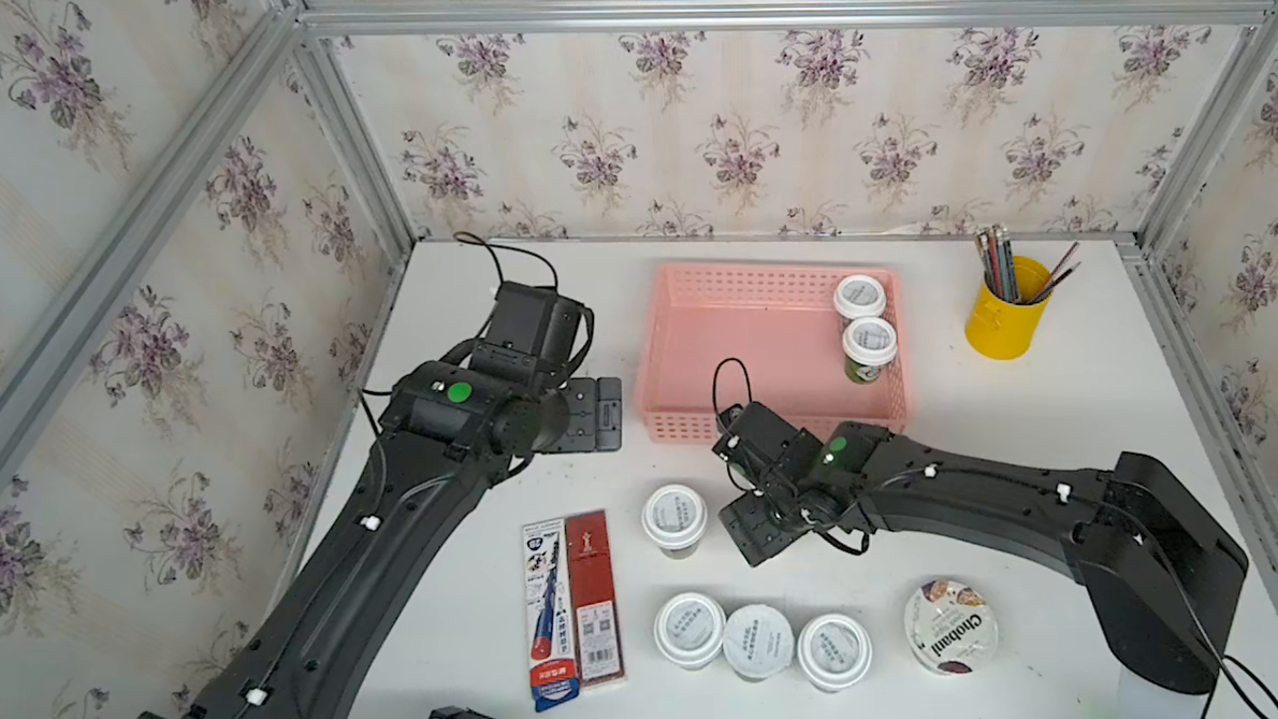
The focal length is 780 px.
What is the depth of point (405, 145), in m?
1.126
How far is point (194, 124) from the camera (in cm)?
78.7
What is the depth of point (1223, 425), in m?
1.079
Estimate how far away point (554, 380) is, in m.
0.690
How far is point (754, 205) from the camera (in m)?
1.229
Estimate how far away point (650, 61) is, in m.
1.047
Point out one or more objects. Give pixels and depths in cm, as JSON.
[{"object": "pencils in cup", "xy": [999, 258], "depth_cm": 101.0}, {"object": "red pencil box", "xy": [597, 623], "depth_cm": 84.3}, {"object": "wide Chobani yogurt cup", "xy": [952, 627], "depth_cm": 80.8}, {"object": "yellow pencil cup", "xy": [993, 328], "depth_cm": 103.2}]
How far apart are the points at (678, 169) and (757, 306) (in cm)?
24.1
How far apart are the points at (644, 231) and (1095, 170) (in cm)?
70.5
